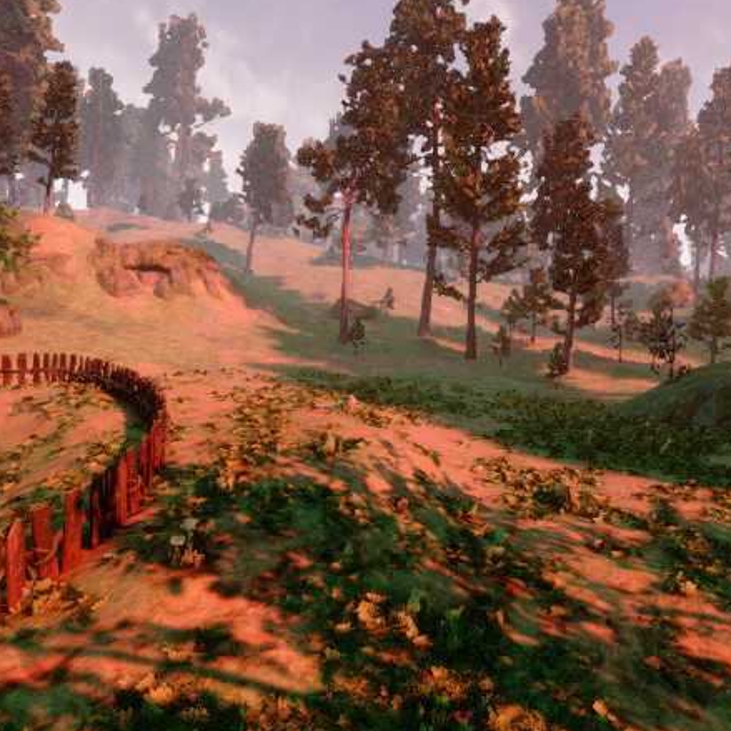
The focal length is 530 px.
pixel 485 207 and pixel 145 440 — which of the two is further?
pixel 485 207

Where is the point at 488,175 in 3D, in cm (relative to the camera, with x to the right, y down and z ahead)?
(1215, -1866, 4953)

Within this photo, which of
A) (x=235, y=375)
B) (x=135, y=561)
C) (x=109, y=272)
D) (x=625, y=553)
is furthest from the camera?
(x=109, y=272)

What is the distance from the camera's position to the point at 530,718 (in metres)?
6.60

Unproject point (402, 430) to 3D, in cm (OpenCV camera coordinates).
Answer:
(131, 209, 1811)

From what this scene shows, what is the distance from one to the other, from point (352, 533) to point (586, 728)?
4.97m

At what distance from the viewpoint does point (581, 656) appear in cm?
771

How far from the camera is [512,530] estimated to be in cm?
1197

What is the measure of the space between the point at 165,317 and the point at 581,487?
147ft

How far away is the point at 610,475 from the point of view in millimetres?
16815

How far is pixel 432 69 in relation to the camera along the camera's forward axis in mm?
52849

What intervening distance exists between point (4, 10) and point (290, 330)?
62.4m

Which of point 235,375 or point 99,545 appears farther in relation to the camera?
point 235,375

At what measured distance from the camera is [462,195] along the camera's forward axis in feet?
150

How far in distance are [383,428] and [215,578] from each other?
350 inches

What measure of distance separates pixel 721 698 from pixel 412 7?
216 ft

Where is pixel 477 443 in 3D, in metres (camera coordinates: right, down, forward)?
(4.34, 2.90, 20.39)

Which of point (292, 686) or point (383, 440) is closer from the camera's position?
point (292, 686)

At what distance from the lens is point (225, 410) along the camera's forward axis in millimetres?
18686

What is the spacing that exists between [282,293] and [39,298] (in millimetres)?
32654

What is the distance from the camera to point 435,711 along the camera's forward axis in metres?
6.38

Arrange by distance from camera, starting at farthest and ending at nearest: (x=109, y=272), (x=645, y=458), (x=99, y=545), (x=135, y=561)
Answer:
1. (x=109, y=272)
2. (x=645, y=458)
3. (x=99, y=545)
4. (x=135, y=561)

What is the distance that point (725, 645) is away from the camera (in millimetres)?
7908
